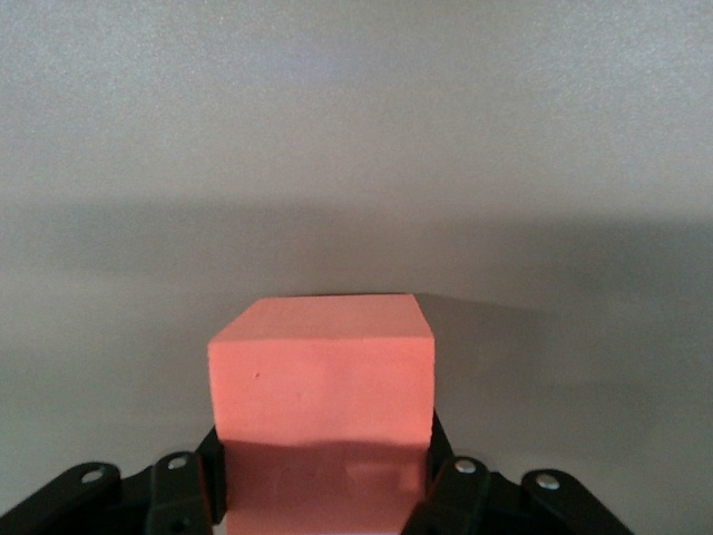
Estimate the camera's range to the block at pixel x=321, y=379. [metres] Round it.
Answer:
0.12 m
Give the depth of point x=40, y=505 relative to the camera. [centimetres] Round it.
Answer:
9 cm
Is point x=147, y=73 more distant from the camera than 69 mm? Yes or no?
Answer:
Yes
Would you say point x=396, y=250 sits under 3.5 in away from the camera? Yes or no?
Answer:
No
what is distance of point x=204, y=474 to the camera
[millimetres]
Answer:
118 mm
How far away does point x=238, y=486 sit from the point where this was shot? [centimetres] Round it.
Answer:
12 cm
